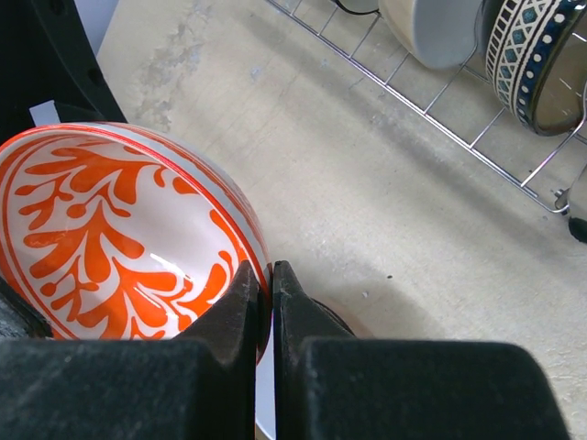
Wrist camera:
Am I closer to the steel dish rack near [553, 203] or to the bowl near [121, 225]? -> The nearer one: the bowl.
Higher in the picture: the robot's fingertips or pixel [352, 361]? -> In the picture, the robot's fingertips appear higher than pixel [352, 361].
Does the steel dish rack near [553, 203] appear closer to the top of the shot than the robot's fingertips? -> Yes.
